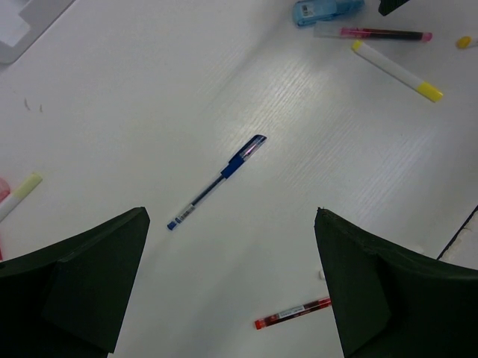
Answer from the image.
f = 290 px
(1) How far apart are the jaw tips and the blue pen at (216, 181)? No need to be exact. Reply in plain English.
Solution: 7 inches.
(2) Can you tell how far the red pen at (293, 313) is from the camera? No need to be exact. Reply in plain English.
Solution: 13 inches or so.
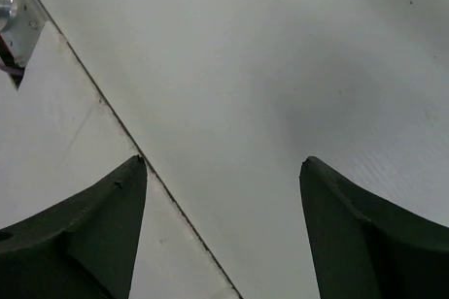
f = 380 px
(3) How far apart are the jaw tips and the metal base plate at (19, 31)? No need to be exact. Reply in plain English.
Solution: 17 inches.
